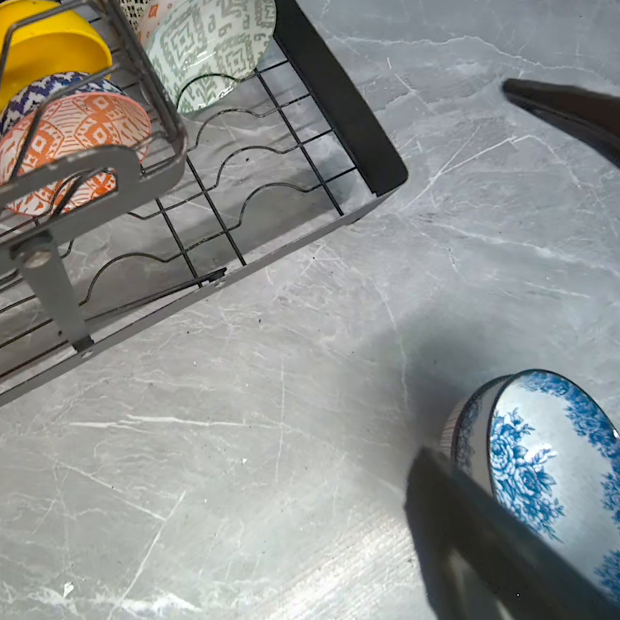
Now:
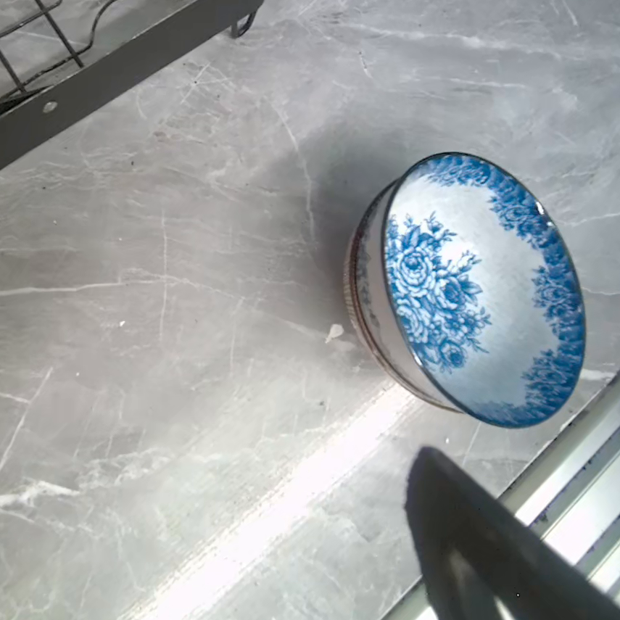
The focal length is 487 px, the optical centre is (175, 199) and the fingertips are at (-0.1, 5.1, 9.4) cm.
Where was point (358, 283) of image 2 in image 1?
[459, 469]
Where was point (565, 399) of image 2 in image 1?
out of view
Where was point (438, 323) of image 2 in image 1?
[517, 507]
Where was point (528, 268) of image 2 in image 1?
[598, 472]
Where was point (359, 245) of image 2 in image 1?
[460, 435]
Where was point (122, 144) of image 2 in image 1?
[252, 303]
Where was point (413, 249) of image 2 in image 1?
[497, 437]
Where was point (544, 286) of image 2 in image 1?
[612, 492]
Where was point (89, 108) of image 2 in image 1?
[238, 279]
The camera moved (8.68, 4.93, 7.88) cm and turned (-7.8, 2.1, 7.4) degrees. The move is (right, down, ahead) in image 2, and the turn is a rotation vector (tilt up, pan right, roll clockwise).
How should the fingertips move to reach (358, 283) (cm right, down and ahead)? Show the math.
Same point in image 1: (459, 469)
Lens distortion: small
With the camera's turn undone = (459, 469) rotated by (7.8, -2.1, -7.4) degrees = (446, 350)
Parallax in x = 446 - 358 = 88 px
Pixels from centre = 446 - 175 = 271 px
Depth = (focal length * move right - pixels from centre * move ahead) / parallax = (487 * 8.68 - 271 * 7.88) / 88 = (4227.16 - 2135.48) / 88 = 2091.68 / 88 = 23.8 cm
Right of the camera ~ 9.0 cm
Down from the camera ~ 3.9 cm
From the fingertips = (right, down, depth) - fingertips = (9.0, 3.9, 23.8) - (-0.1, 5.1, 9.4) = (9.1, -1.2, 14.4) cm
Between the fingers? no
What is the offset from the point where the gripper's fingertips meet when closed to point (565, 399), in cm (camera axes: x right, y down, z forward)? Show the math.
Same point in image 1: out of view, so can't triangulate
Depth ~ 22.0 cm
Right of the camera ~ 17.7 cm
Down from the camera ~ 8.5 cm
From the fingertips = (right, down, depth) - fingertips = (17.7, 8.5, 22.0) - (-0.1, 5.1, 9.4) = (17.8, 3.4, 12.6) cm
Between the fingers? no
